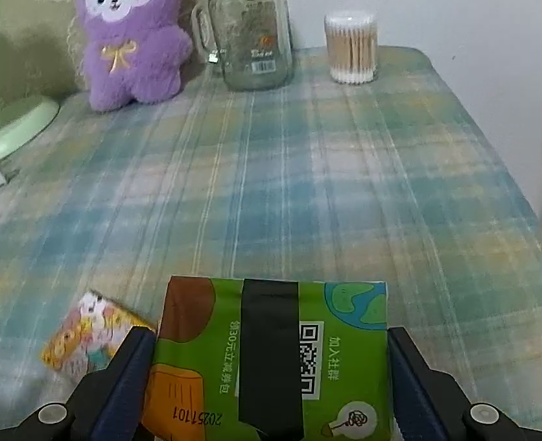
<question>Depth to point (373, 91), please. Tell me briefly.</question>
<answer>Measured from the camera, point (373, 91) is 391 mm away.</answer>
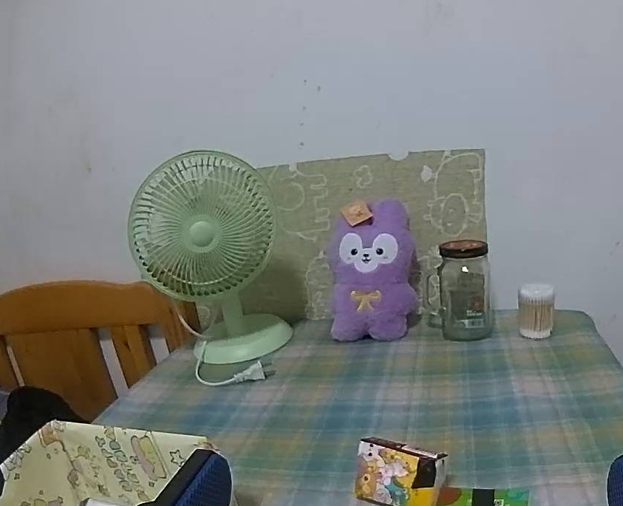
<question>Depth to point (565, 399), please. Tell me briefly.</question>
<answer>Measured from the camera, point (565, 399) is 430 mm away.</answer>
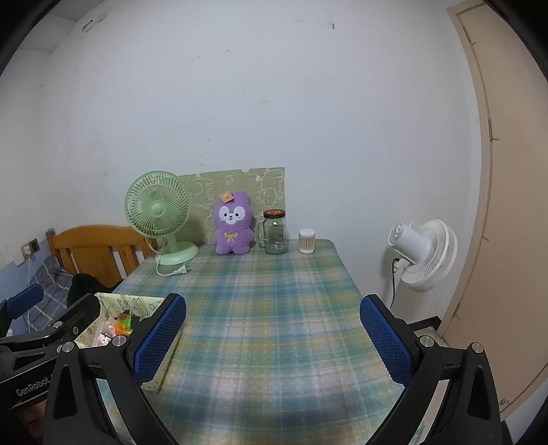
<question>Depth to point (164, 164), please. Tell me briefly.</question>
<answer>Measured from the camera, point (164, 164) is 711 mm away.</answer>
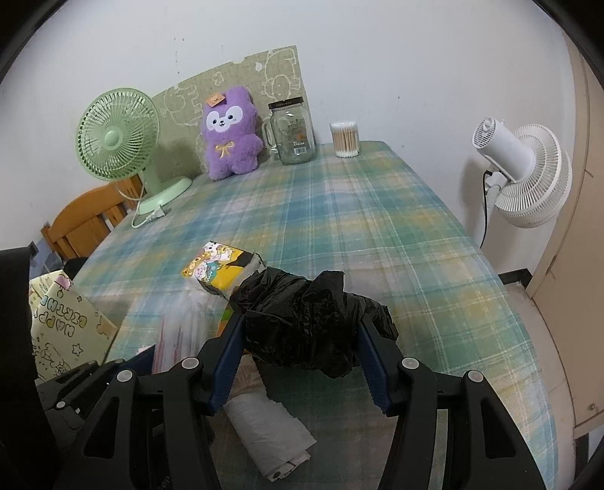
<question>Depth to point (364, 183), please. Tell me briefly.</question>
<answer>Measured from the camera, point (364, 183) is 331 mm away.</answer>
